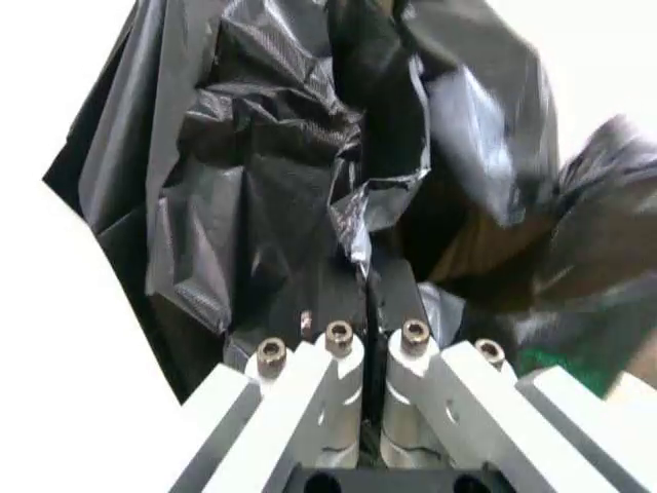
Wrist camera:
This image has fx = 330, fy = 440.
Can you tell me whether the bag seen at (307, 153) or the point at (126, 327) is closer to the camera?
The closer one is the bag seen at (307, 153).
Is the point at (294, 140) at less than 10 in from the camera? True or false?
True.
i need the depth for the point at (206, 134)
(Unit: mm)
It's 143 mm away.
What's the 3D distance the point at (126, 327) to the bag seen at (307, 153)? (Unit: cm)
Best guess: 20.0 cm.
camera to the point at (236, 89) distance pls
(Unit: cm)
Approximately 14.0 cm.
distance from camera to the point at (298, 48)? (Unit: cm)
Somewhere near 13.6 cm.
